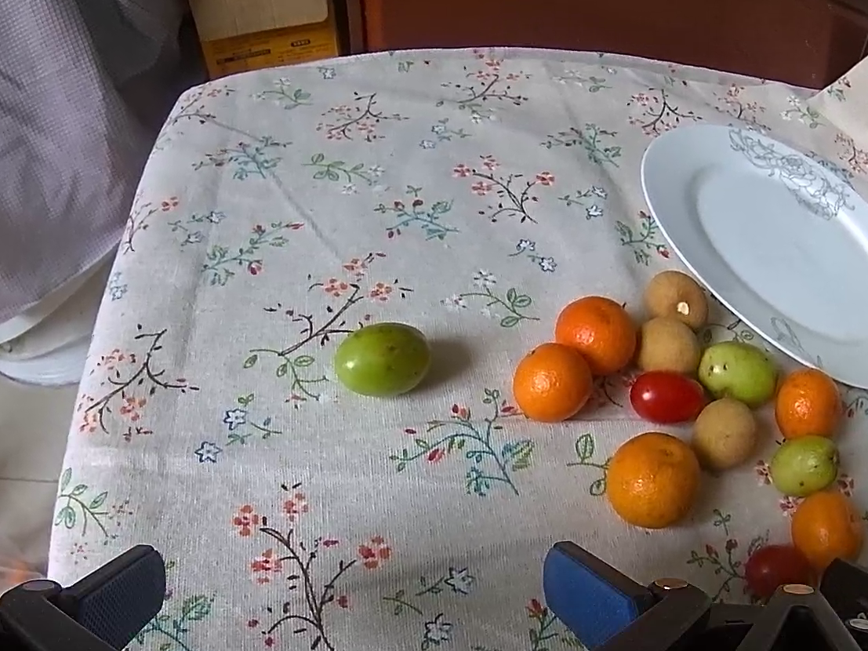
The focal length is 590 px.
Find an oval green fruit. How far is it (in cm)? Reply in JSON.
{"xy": [383, 360], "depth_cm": 20.4}
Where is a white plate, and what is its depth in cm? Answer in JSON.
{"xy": [775, 229], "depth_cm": 25.8}
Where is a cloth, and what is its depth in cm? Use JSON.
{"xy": [352, 551], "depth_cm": 18.9}
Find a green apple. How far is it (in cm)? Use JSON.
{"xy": [739, 371], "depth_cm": 19.3}
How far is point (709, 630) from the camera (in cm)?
8.0
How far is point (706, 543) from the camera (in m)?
0.180
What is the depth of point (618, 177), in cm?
28.6
